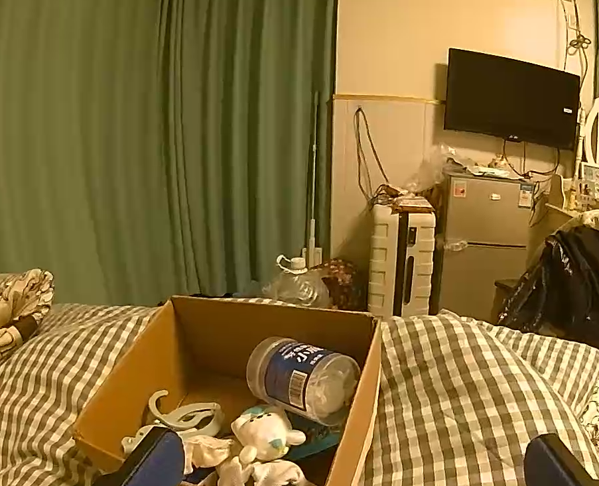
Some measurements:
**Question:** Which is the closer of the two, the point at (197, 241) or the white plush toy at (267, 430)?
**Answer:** the white plush toy at (267, 430)

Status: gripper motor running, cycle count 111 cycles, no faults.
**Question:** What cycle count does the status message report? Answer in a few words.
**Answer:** 111 cycles

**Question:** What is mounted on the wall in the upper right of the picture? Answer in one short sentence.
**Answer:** It is a flat black screen, such as a TV or monitor.

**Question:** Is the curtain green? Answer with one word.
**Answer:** Yes

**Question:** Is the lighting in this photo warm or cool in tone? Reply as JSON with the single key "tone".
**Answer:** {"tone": "warm"}

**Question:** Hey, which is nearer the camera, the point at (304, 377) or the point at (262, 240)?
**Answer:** the point at (304, 377)

